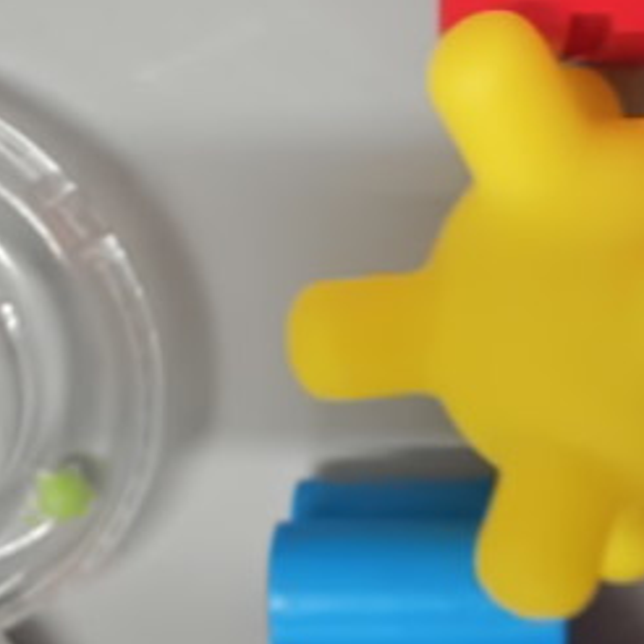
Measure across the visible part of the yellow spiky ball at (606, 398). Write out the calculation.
Real span ≈ 7.3 cm
Endpoints: (571, 65), (626, 583)
Span in pixels = √((626 − 571)² + (583 − 65)²) = 521 px
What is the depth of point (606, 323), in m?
0.142
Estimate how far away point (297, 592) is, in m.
0.180
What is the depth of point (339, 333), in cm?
15.6
